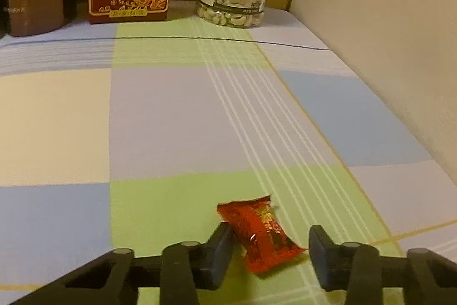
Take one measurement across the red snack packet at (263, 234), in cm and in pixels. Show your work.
Real span ≈ 4.1 cm
Edges: (245, 200), (279, 264)
Span in pixels = sqrt((279 - 245)^2 + (264 - 200)^2) = 72 px
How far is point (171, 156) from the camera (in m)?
0.208
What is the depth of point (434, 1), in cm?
26.8
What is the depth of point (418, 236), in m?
0.208
